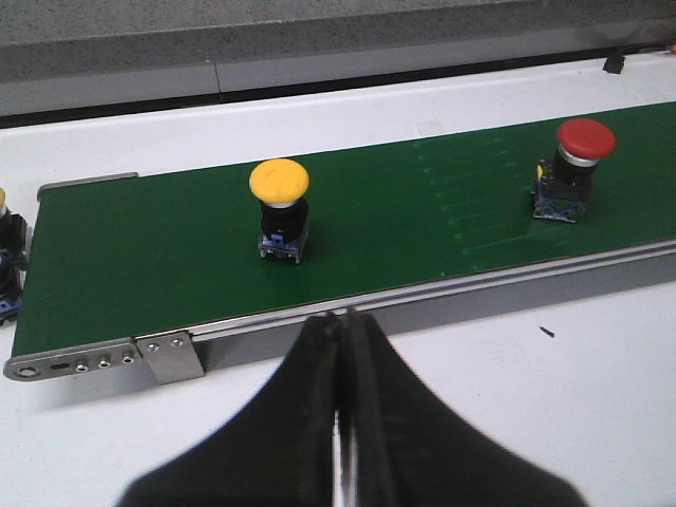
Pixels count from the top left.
Question: how far between the red button at (x=574, y=168) and pixel (x=416, y=278)
[centimetres] Reply in plain English.
Answer: The distance is about 13.5 centimetres.

Question: At what distance from the camera does pixel (x=237, y=290) appear? [centimetres] Reply in plain English.
Answer: Pixel (x=237, y=290) sits about 36.0 centimetres away.

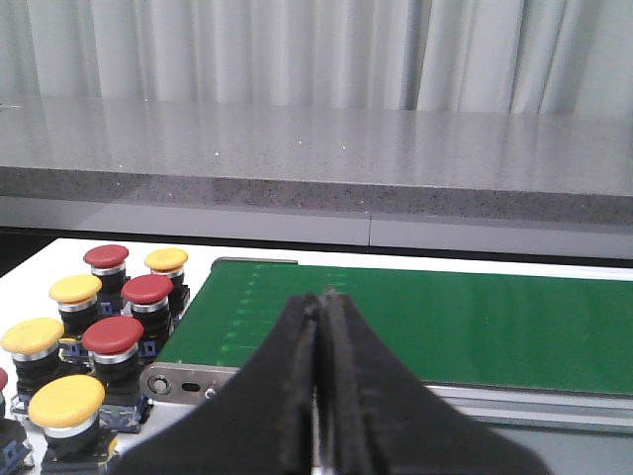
Question: how far between the yellow button at (x=65, y=401) and the red button at (x=112, y=337)
[centimetres] Reply in plain English.
Answer: The distance is about 5.7 centimetres.

Question: At what distance from the camera does the yellow button at (x=65, y=401) appear? [centimetres] Reply in plain English.
Answer: The yellow button at (x=65, y=401) sits about 26.9 centimetres away.

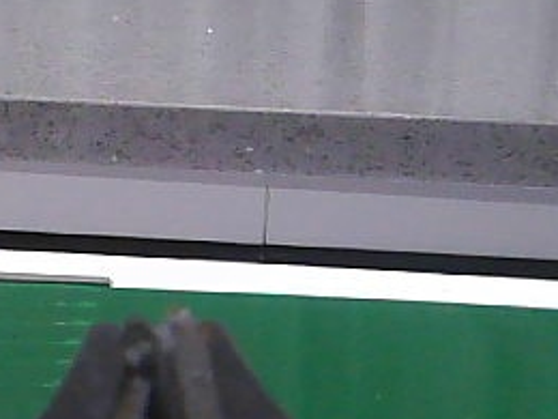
Question: how far between pixel (x=71, y=316) and pixel (x=419, y=357)
[centimetres] Reply in plain English.
Answer: The distance is about 13.4 centimetres.

Question: At what distance from the camera does pixel (x=322, y=181) appear? [centimetres] Reply in plain English.
Answer: Pixel (x=322, y=181) sits about 60.8 centimetres away.

